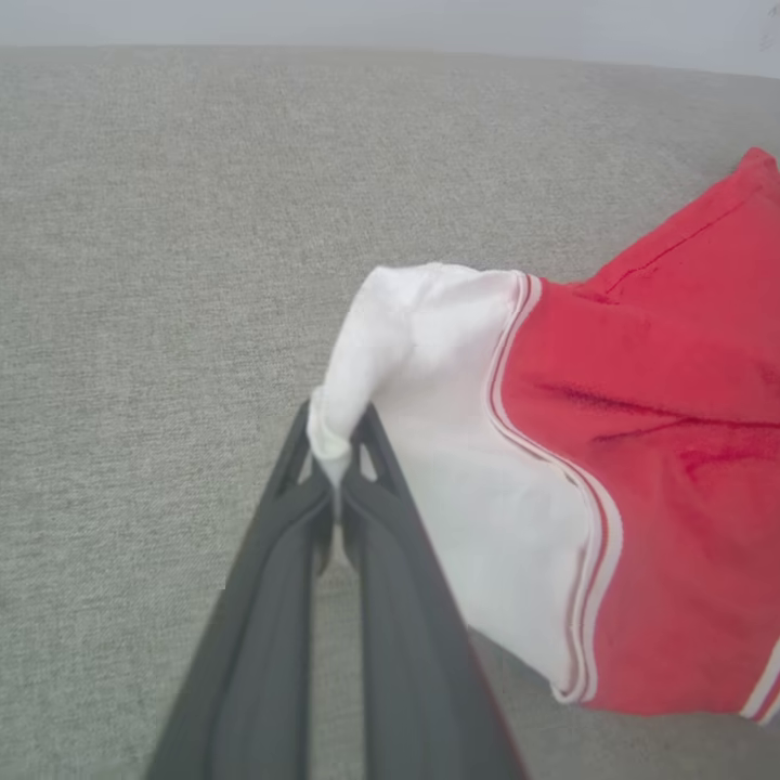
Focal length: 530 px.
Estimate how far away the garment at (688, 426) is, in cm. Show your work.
Physical size ~ 21.1 cm
Edges: (632, 247), (779, 709)
Size in pixels = sqrt((779 - 632)**2 + (709 - 247)**2) = 485 px
Depth = focal length * physical size / size in pixels = 530 * 21.1 / 485 = 23.1 cm
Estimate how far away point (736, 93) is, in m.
0.463
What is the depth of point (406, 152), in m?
0.308
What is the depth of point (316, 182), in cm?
27.9
